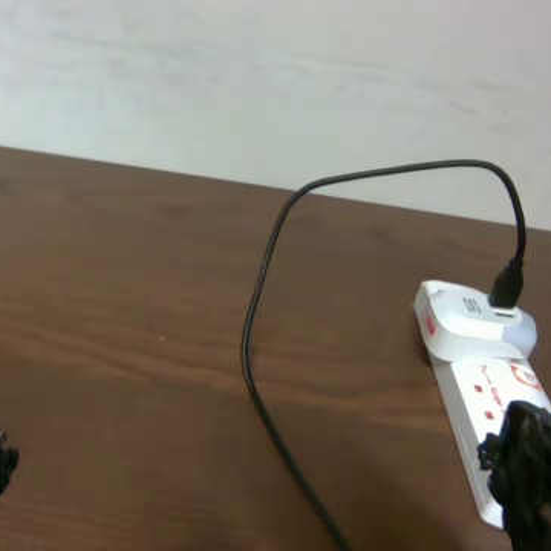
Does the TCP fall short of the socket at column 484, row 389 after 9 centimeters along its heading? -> Yes
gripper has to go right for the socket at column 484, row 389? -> Yes
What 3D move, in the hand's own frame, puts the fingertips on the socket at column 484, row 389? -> 15.6 centimeters right, 12.7 centimeters down, 18.5 centimeters forward
